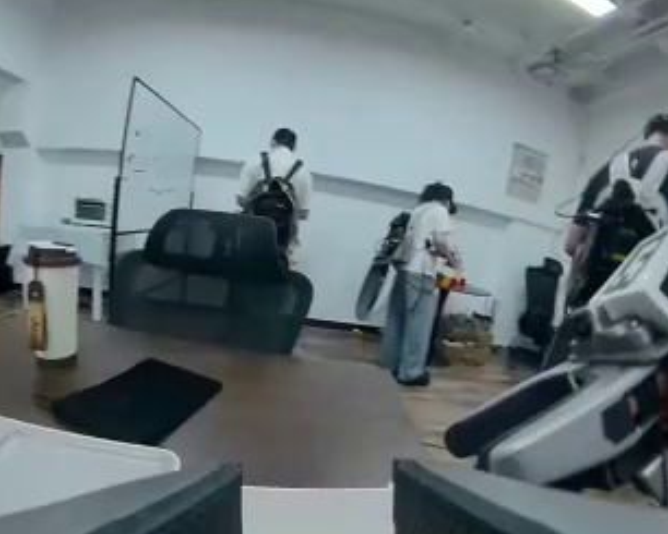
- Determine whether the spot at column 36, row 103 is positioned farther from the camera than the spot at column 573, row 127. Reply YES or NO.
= NO
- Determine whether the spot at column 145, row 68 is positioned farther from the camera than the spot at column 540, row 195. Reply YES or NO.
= NO
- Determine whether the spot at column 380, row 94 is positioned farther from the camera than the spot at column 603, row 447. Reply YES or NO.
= YES
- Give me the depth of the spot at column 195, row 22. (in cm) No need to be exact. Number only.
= 259
